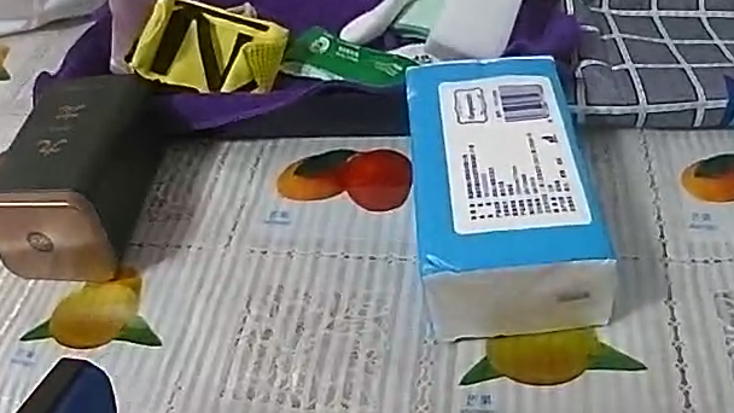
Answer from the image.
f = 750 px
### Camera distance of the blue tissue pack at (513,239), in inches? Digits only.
13.1

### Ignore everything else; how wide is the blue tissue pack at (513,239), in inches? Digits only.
3.4

